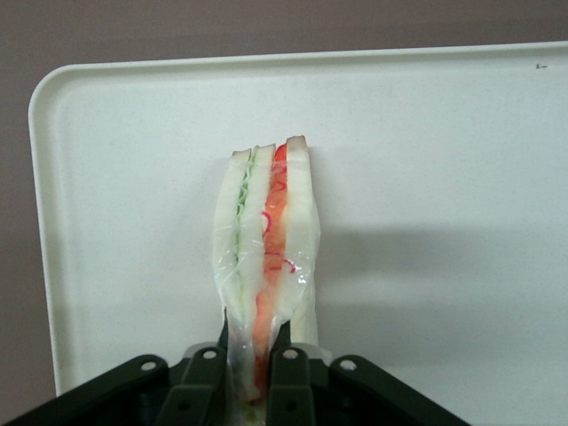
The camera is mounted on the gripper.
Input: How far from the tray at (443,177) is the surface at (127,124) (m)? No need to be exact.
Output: 0.21 m
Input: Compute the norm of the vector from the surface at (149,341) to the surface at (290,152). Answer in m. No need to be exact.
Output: 0.17 m
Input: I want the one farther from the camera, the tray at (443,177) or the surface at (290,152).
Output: the tray at (443,177)
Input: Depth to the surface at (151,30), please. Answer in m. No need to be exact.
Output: 0.22 m
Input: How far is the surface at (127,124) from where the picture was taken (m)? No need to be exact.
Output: 0.23 m
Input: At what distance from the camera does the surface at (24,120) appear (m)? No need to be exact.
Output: 0.23 m
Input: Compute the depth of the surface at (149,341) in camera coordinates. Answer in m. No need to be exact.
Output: 0.24 m
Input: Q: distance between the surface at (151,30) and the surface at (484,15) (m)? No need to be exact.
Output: 0.21 m
